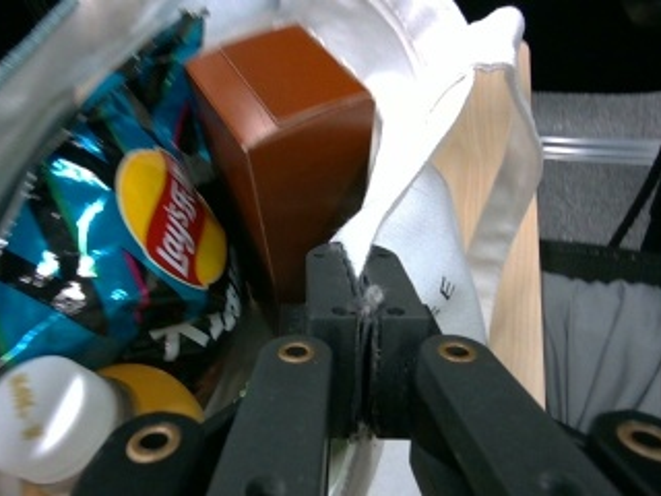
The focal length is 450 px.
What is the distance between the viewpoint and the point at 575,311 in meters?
0.35

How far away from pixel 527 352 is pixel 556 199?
1.12 meters

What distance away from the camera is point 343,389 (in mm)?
81

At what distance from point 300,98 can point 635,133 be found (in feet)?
5.27

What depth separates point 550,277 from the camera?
0.38 metres

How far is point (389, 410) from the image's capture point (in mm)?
83

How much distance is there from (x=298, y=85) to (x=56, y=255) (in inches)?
3.88

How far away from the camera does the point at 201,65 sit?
160mm

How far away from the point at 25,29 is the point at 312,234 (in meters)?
1.43

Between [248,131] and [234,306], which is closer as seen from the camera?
[248,131]

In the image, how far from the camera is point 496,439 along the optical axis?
54 millimetres

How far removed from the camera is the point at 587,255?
1.565 ft

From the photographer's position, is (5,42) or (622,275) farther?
(5,42)

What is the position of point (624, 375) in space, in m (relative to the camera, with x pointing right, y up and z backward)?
(0.205, -0.089, -0.320)

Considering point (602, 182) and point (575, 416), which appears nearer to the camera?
point (575, 416)

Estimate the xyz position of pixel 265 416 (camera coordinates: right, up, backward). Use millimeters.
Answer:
(-8, -22, -58)

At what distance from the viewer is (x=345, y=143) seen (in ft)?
0.52

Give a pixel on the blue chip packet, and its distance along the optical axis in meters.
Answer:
(102, 271), 0.150 meters
